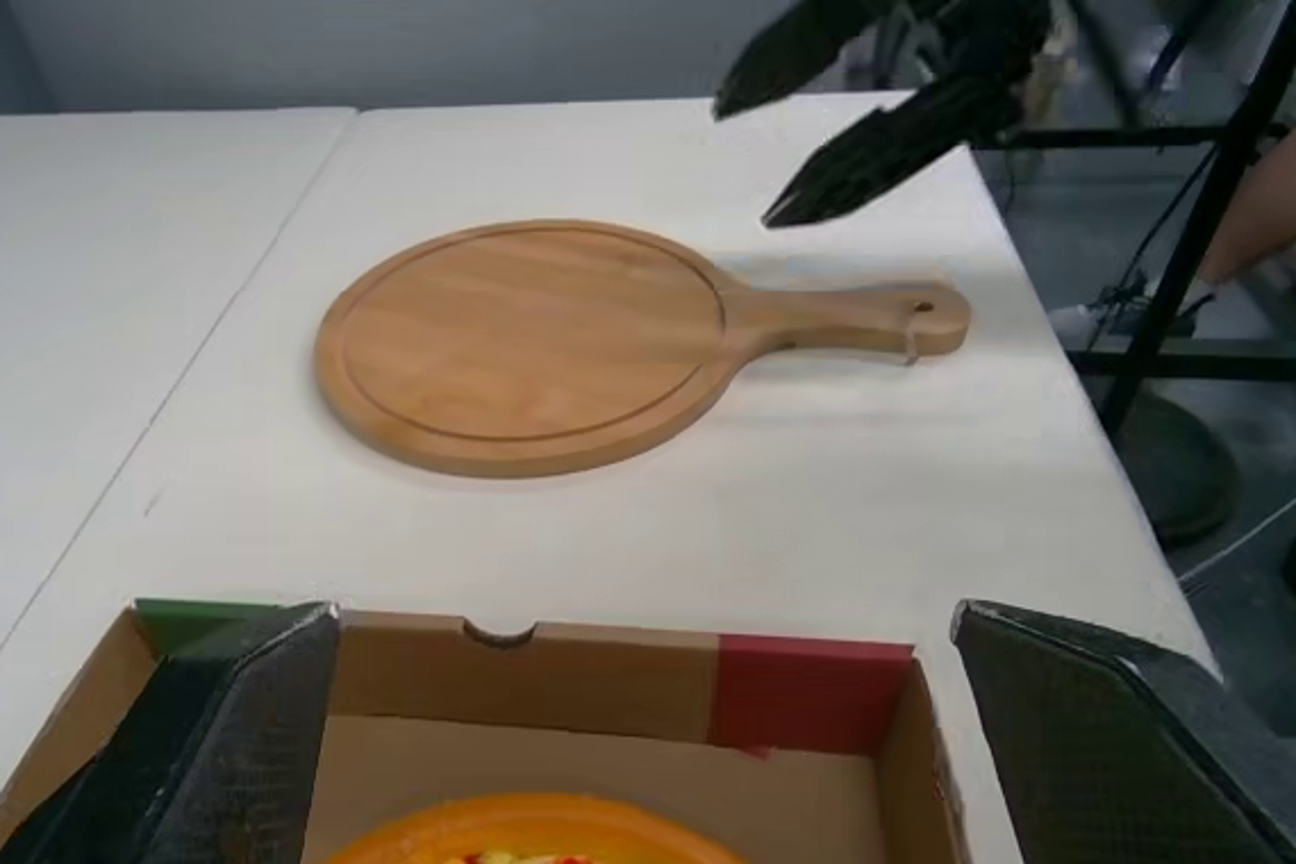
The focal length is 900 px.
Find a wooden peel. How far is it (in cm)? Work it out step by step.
Position in the image: (535, 346)
Opposite edges: (317, 349), (956, 349)
Size in the image = 956 - 317 = 639 px
Real size: about 28.9 cm
Depth = focal length * real size / size in the image = 900 * 28.9 / 639 = 40.7 cm
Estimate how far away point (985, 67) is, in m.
0.297
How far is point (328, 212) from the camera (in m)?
0.549
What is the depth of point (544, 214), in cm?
52.2
